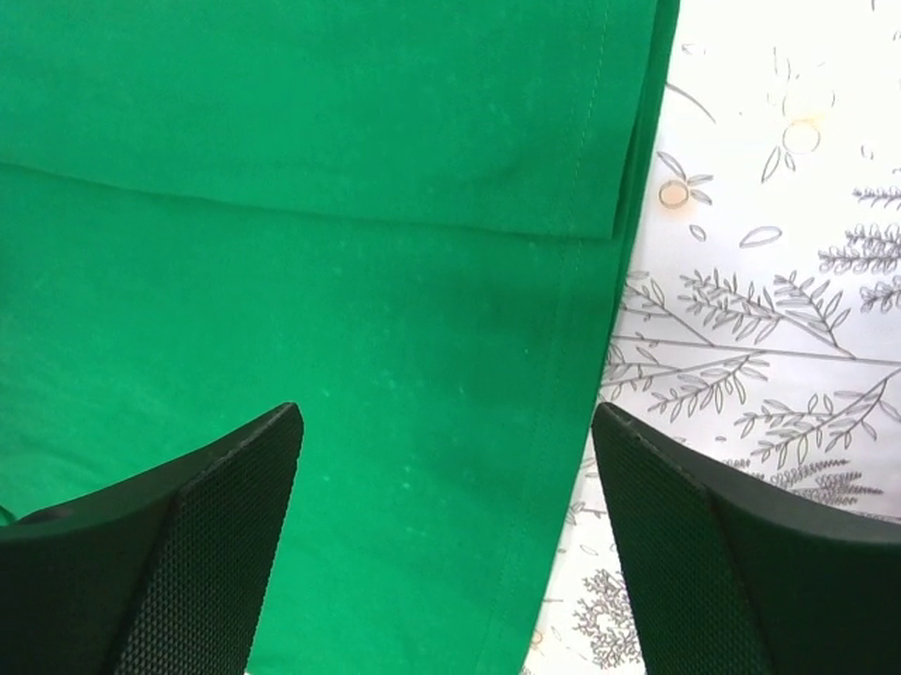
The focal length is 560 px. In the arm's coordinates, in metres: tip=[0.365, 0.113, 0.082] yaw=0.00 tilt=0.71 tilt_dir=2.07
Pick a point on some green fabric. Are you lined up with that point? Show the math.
Green fabric: at (358, 211)
Going straight down, the gripper lands at: (517, 351)
Offset right in the picture ≈ -0.063 m
Offset up in the picture ≈ 0.051 m
Picture right, in the arm's axes = (cos(yaw), sin(yaw)) = (cos(0.00), sin(0.00)) = (1.000, 0.000)
Picture up, in the arm's axes = (-sin(yaw), cos(yaw)) = (0.000, 1.000)
Move = offset right * picture right + offset up * picture up = -0.063 * (1.000, 0.000) + 0.051 * (0.000, 1.000) = (-0.063, 0.051) m
Goal = tip + move = (0.365, 0.113) + (-0.063, 0.051) = (0.302, 0.164) m
Distance to move = sqrt((-0.063)^2 + 0.051^2) = 0.081 m
Lined up (within 0.02 m)? 0.081 >= 0.02, so no
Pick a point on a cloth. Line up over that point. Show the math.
Cloth: at (755, 348)
Going straight down, the gripper lands at: (517, 351)
Offset right in the picture ≈ 0.080 m
Offset up in the picture ≈ 0.010 m
Picture right, in the arm's axes = (cos(yaw), sin(yaw)) = (cos(0.00), sin(0.00)) = (1.000, 0.000)
Picture up, in the arm's axes = (-sin(yaw), cos(yaw)) = (0.000, 1.000)
Move = offset right * picture right + offset up * picture up = 0.080 * (1.000, 0.000) + 0.010 * (0.000, 1.000) = (0.080, 0.010) m
Goal = tip + move = (0.365, 0.113) + (0.080, 0.010) = (0.445, 0.123) m
Distance to move = sqrt(0.080^2 + 0.010^2) = 0.081 m
Lined up before the move (within 0.02 m)? 0.081 >= 0.02, so no
